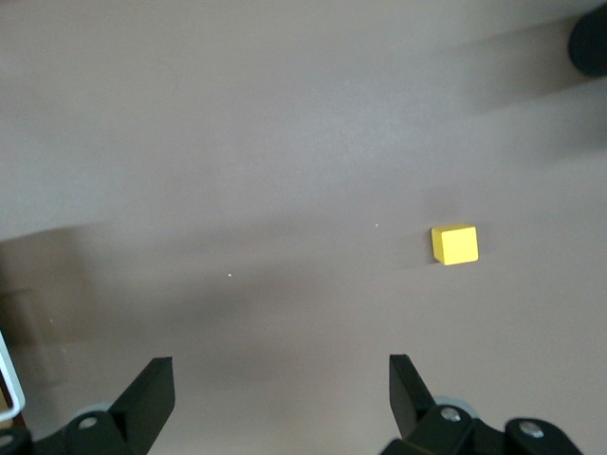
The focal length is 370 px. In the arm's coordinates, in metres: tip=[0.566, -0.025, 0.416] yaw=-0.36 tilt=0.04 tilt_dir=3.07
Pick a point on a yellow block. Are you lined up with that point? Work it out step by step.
Yellow block: at (455, 245)
Going straight down, the gripper lands at: (307, 232)
Error right in the image ≈ 0.215 m
Error up in the image ≈ -0.013 m
Image right, in the arm's axes = (cos(yaw), sin(yaw)) = (cos(-0.36), sin(-0.36)) = (0.936, -0.352)
Image up, in the arm's axes = (-sin(yaw), cos(yaw)) = (0.352, 0.936)
Move = error right * image right + error up * image up = 0.215 * (0.936, -0.352) + (-0.013) * (0.352, 0.936) = (0.197, -0.088) m
Goal = tip + move = (0.566, -0.025) + (0.197, -0.088) = (0.763, -0.113) m
Distance to move = sqrt(0.197^2 + (-0.088)^2) = 0.216 m
Lined up (within 0.02 m)? 0.216 >= 0.02, so no
